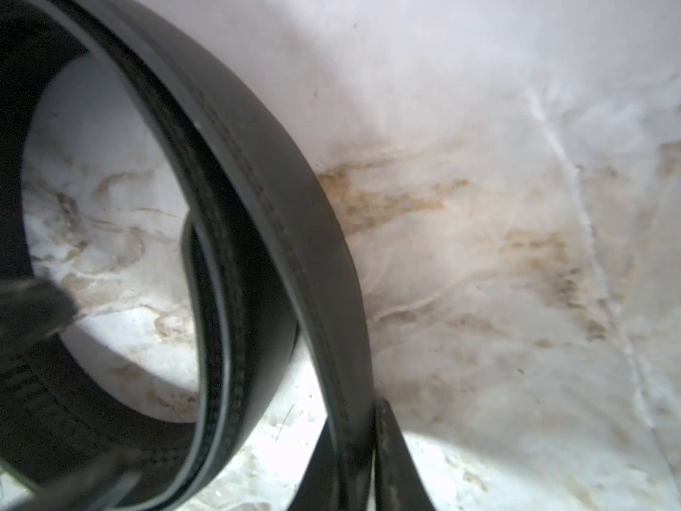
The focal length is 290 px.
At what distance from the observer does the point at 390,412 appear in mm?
85

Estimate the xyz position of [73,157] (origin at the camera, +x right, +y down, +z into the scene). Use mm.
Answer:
(-102, -35, 118)

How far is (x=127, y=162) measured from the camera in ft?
0.36

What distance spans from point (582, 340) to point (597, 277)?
0.02 metres

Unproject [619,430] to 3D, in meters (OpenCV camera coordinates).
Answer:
(0.076, 0.045, 0.073)

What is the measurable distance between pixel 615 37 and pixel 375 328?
88 mm

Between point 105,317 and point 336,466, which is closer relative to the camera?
point 336,466

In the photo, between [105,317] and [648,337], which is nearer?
[648,337]

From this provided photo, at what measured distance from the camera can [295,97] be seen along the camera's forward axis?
0.08m

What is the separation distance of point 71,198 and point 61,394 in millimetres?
82

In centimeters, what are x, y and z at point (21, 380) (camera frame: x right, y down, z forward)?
(-13.7, 5.0, 13.4)

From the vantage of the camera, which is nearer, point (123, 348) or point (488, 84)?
point (488, 84)

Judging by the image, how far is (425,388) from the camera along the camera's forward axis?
89 mm

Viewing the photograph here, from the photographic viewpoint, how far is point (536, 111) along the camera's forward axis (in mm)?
65

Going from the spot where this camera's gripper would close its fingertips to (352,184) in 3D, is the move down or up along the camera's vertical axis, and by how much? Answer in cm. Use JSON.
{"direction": "up", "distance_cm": 6.9}

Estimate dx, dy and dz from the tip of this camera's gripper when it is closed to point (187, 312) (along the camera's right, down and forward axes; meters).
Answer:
(-0.067, -0.030, 0.021)

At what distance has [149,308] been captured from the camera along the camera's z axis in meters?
0.12

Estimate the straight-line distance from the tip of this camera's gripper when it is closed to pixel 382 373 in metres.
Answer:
0.02

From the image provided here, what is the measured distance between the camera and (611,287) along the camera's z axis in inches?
2.63

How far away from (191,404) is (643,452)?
6.11 inches

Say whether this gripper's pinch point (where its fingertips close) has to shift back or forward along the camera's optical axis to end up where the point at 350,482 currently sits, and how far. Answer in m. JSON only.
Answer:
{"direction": "back", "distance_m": 0.030}

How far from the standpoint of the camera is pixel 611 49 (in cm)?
5.8

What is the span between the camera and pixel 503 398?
0.08m
